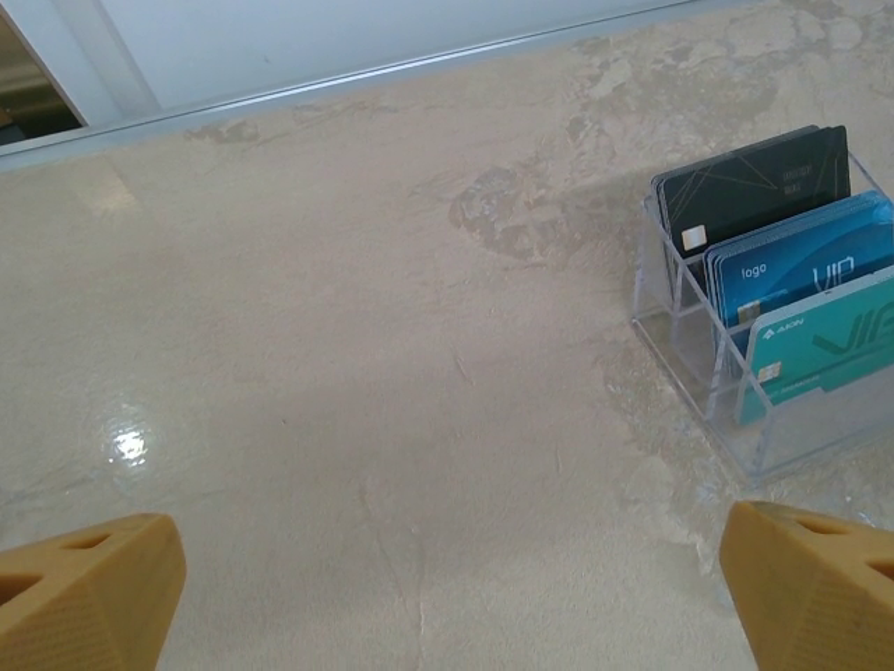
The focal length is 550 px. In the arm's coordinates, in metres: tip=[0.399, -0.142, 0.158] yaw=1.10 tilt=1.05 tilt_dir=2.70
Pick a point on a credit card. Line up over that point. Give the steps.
Credit card: at (830, 338)
Spot straight below the gripper: (463, 625)
Offset right in the picture ≈ 0.154 m
Offset up in the picture ≈ 0.099 m
Picture right, in the arm's axes = (cos(yaw), sin(yaw)) = (cos(1.10), sin(1.10)) = (0.454, 0.891)
Picture up, in the arm's axes = (-sin(yaw), cos(yaw)) = (-0.891, 0.454)
Move = offset right × picture right + offset up × picture up = 0.154 × (0.454, 0.891) + 0.099 × (-0.891, 0.454) = (-0.018, 0.182) m
Target = tip + move = (0.399, -0.142) + (-0.018, 0.182) = (0.381, 0.040) m
Length of the move = √((-0.018)² + 0.182²) = 0.183 m
Lined up before moving (within 0.02 m)? 0.183 ≥ 0.02, so no
